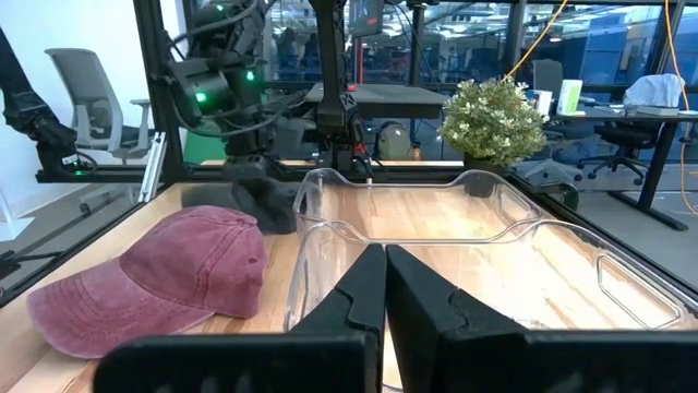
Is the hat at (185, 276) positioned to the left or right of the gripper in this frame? That's left.
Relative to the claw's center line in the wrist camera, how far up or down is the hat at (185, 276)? 14.4 cm down.
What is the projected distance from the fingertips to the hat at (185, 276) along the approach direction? The hat at (185, 276) is 20.7 cm ahead.
